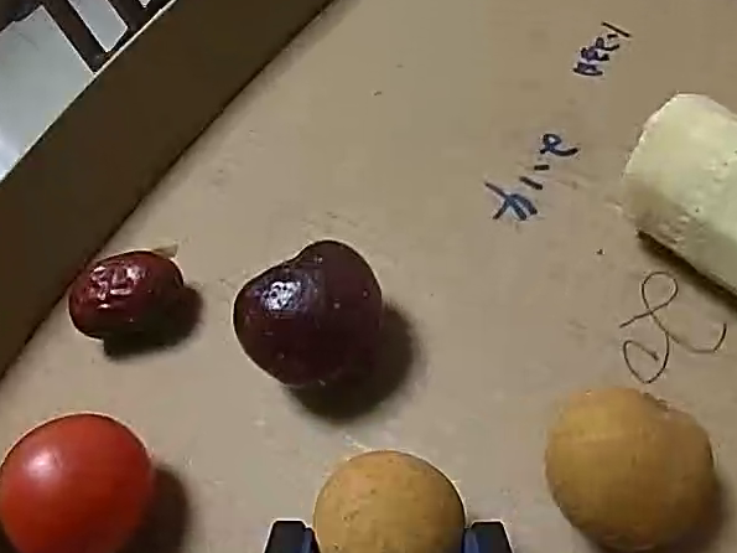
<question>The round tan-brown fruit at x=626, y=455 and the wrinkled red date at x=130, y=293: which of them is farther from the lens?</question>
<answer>I'd go with the wrinkled red date.</answer>
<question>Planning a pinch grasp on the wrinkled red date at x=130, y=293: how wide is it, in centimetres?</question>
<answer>Close to 2.0 centimetres.</answer>
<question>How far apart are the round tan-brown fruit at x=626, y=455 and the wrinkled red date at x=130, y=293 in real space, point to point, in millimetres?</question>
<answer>Straight line: 118 millimetres.</answer>
